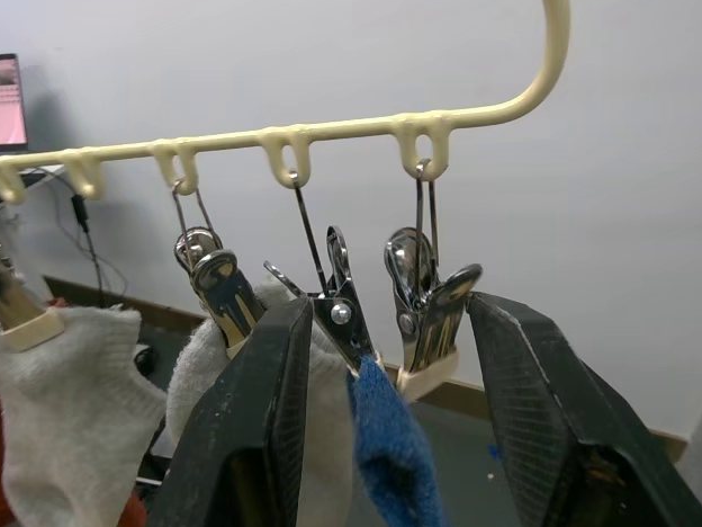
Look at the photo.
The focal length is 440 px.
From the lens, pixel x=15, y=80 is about 90.2 cm away.
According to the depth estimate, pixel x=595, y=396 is 6.5 cm from the camera.
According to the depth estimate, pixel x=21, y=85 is 90.8 cm from the camera.
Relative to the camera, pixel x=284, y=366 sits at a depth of 7.3 cm.
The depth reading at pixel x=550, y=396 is 6.5 cm.
